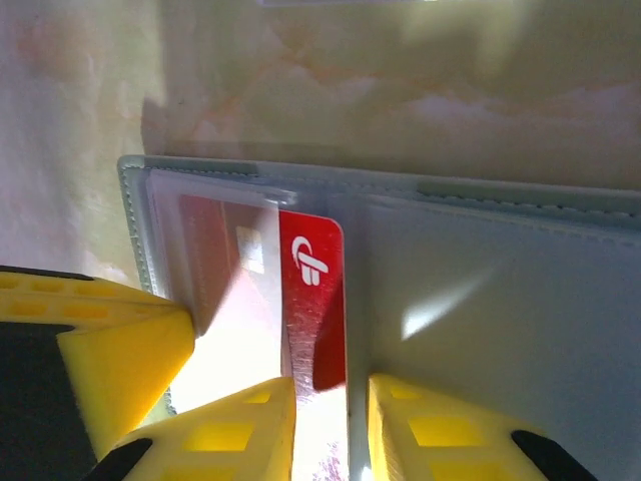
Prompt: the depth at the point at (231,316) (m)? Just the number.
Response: 0.114

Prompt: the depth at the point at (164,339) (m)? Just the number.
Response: 0.110

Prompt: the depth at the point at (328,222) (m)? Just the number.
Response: 0.082

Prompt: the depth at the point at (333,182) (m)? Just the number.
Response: 0.087

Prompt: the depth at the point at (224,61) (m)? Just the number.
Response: 0.097

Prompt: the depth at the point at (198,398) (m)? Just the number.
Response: 0.146

